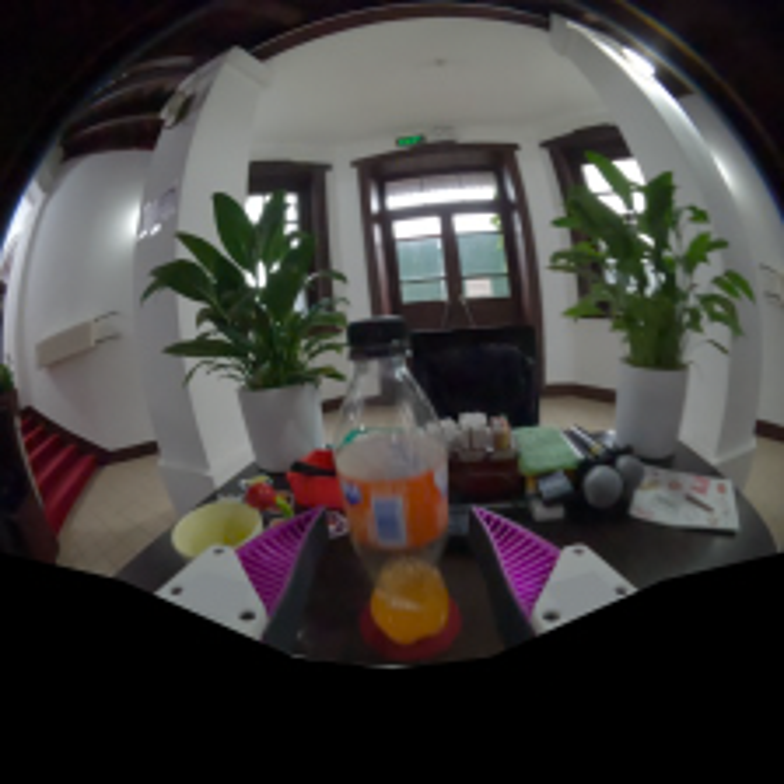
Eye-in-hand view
The bottle is roughly two inches across.
